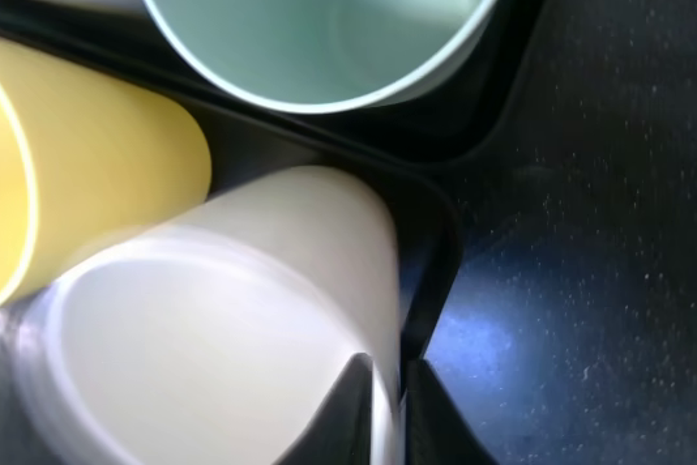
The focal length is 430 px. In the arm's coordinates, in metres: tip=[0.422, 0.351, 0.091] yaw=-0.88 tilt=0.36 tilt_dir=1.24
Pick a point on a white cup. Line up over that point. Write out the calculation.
White cup: at (191, 340)
Going straight down, the gripper lands at: (431, 280)
Gap right in the image ~ -0.049 m
Gap up in the image ~ 0.003 m
Image right, in the arm's axes = (cos(yaw), sin(yaw)) = (cos(-0.88), sin(-0.88)) = (0.637, -0.771)
Image up, in the arm's axes = (-sin(yaw), cos(yaw)) = (0.771, 0.637)
Move = gap right * image right + gap up * image up = -0.049 * (0.637, -0.771) + 0.003 * (0.771, 0.637) = (-0.029, 0.040) m
Goal = tip + move = (0.422, 0.351) + (-0.029, 0.040) = (0.393, 0.391) m
Distance to move = sqrt((-0.029)**2 + 0.040**2) = 0.049 m
Lined up before the move (within 0.02 m)? 0.049 >= 0.02, so no
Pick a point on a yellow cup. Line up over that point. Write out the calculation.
Yellow cup: at (95, 156)
Going straight down, the gripper lands at: (431, 280)
Gap right in the image ~ -0.082 m
Gap up in the image ~ 0.046 m
Image right, in the arm's axes = (cos(yaw), sin(yaw)) = (cos(-0.88), sin(-0.88)) = (0.637, -0.771)
Image up, in the arm's axes = (-sin(yaw), cos(yaw)) = (0.771, 0.637)
Move = gap right * image right + gap up * image up = -0.082 * (0.637, -0.771) + 0.046 * (0.771, 0.637) = (-0.017, 0.093) m
Goal = tip + move = (0.422, 0.351) + (-0.017, 0.093) = (0.405, 0.444) m
Distance to move = sqrt((-0.017)**2 + 0.093**2) = 0.095 m
Lined up before the move (within 0.02 m)? 0.095 >= 0.02, so no
